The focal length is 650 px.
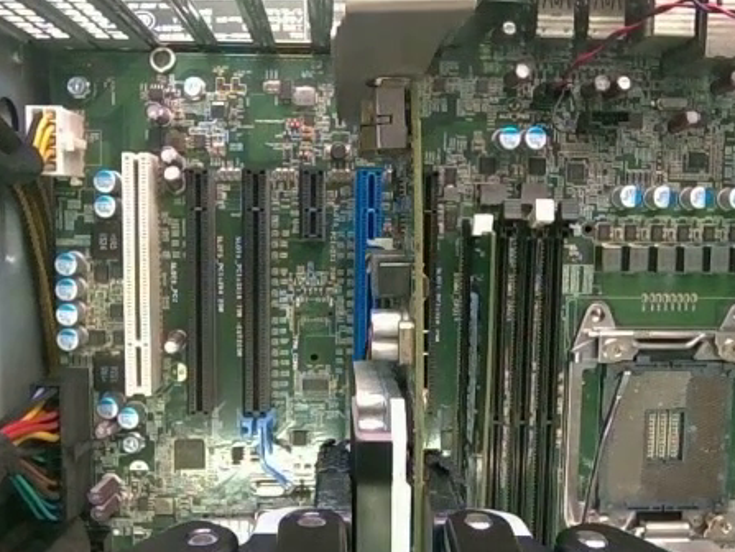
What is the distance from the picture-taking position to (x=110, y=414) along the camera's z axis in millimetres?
233

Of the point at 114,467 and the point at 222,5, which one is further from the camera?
the point at 114,467

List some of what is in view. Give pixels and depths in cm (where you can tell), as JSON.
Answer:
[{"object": "gpu", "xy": [385, 421]}, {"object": "motherboard", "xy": [270, 114], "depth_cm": 23.6}, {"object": "empty CPU socket", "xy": [663, 427], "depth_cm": 25.3}]

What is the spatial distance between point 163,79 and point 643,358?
0.682 feet

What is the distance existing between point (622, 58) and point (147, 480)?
0.782 ft

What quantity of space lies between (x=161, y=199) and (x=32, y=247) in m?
0.049

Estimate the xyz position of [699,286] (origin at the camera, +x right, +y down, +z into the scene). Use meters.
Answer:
(0.127, 0.004, 0.250)

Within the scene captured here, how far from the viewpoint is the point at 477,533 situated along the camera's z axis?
104 mm

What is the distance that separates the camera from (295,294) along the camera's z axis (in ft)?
0.793

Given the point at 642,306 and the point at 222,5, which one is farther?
the point at 642,306

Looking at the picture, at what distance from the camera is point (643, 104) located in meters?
0.243

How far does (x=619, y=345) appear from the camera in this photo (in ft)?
0.799

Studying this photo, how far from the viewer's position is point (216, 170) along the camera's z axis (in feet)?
0.774

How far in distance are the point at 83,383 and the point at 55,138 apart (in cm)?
8.7

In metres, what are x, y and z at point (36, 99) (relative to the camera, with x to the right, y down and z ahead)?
(-0.120, -0.064, 0.229)

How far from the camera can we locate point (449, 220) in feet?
0.795

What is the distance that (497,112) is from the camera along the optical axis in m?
0.240

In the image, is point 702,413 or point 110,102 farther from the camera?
point 702,413
